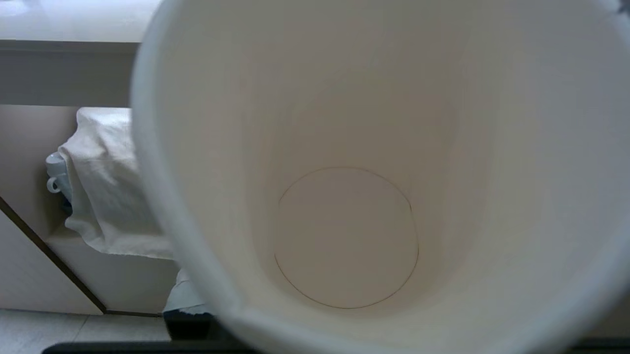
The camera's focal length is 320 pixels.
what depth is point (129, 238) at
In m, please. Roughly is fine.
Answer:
I'd say 0.79 m.
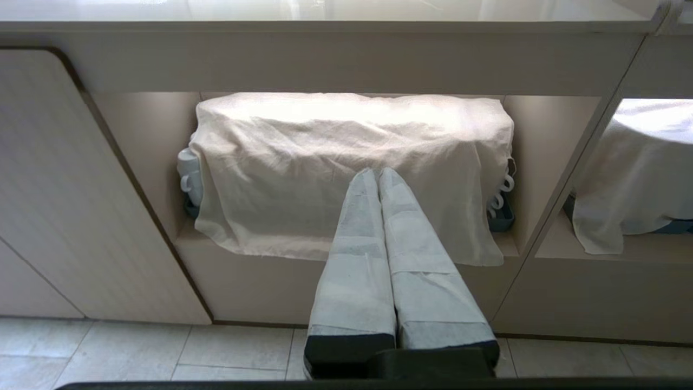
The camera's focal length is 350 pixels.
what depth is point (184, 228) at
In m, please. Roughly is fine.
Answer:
I'd say 0.86 m.
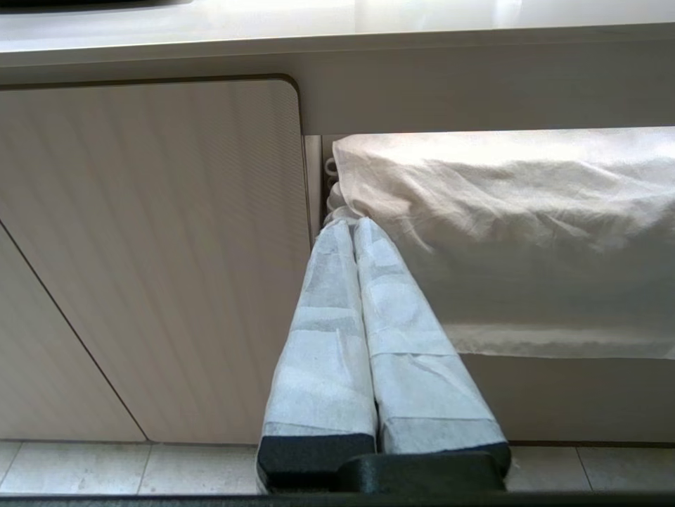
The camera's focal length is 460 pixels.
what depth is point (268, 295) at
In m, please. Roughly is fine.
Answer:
I'd say 0.68 m.
